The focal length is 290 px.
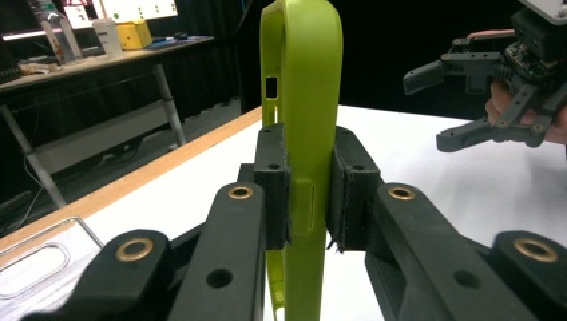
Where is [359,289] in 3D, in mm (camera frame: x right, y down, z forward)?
(68, 115, 258)

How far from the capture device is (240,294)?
0.157 feet

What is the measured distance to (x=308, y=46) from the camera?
8.0 centimetres

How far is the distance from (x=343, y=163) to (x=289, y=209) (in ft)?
0.08

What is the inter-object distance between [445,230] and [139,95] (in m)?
1.98

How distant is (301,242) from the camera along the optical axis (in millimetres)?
103

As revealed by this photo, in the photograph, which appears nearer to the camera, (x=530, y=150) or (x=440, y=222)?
(x=440, y=222)

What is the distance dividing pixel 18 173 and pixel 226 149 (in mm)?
1575

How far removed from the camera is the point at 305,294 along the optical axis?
0.12 meters

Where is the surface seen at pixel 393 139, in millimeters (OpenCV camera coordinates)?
(189, -36, 496)

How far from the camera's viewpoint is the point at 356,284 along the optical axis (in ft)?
0.87

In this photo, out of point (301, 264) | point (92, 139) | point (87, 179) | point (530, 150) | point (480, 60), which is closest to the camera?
point (301, 264)

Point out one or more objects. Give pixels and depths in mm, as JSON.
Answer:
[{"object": "lime-green phone case", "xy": [304, 80], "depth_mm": 82}, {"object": "tray", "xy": [40, 257], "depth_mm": 336}]

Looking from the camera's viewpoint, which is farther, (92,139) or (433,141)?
(92,139)

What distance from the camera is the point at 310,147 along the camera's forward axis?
91 millimetres

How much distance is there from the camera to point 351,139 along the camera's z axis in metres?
0.10

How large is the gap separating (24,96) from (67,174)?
1.11 metres

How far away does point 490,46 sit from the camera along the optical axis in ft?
0.90
